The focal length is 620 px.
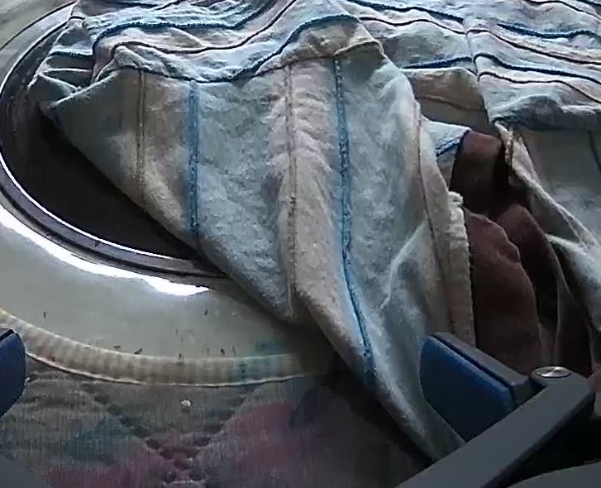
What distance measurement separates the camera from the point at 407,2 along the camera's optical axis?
14.45 inches

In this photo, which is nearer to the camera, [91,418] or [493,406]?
[493,406]

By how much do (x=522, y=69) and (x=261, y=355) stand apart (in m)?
0.204

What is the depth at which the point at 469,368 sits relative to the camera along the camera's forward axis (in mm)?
119

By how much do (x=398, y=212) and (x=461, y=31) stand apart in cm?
18.3

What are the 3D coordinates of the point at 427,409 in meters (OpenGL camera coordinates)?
(0.039, -0.051, -0.181)

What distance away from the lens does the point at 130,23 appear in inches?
11.24

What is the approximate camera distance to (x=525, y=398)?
102 millimetres

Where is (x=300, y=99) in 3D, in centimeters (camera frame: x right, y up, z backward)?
(0.1, 6.0, -25.6)

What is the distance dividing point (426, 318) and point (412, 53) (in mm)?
182

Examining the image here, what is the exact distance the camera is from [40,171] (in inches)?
9.78

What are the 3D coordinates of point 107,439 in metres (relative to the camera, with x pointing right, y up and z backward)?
(-0.056, -0.059, -0.171)

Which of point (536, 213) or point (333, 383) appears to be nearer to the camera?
point (333, 383)

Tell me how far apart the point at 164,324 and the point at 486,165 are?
0.138 m

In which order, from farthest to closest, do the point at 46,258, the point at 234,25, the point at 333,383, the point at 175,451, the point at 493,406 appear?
1. the point at 234,25
2. the point at 46,258
3. the point at 333,383
4. the point at 175,451
5. the point at 493,406

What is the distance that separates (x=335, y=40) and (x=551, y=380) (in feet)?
0.716

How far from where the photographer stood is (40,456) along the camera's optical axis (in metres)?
0.163

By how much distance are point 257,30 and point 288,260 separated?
16.4 cm

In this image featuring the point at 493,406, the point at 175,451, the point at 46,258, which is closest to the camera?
the point at 493,406

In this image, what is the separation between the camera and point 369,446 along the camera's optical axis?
18.0 centimetres

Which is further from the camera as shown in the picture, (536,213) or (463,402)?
(536,213)

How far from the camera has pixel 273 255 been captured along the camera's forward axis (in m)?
0.215

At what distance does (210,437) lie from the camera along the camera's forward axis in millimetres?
176
